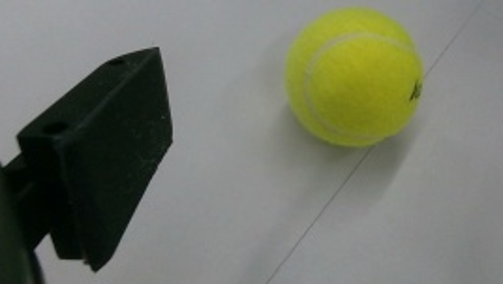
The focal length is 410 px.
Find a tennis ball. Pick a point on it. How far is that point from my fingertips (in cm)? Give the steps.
Where the fingertips would meet: pixel (331, 87), depth ~ 10.8 cm
Tennis ball: pixel (353, 63), depth ~ 16.9 cm
Ahead = object depth - fingertip depth = 16.9 - 10.8 = 6.1 cm
Right of the fingertips ~ 1.2 cm
Down from the fingertips ~ -1.3 cm
Total distance = sqrt(ahead**2 + right**2 + down**2) = sqrt(6.1**2 + 1.2**2 + (-1.3)**2) = 6.4 cm
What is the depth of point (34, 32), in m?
0.23
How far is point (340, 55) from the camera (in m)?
0.17
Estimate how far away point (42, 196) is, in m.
0.07
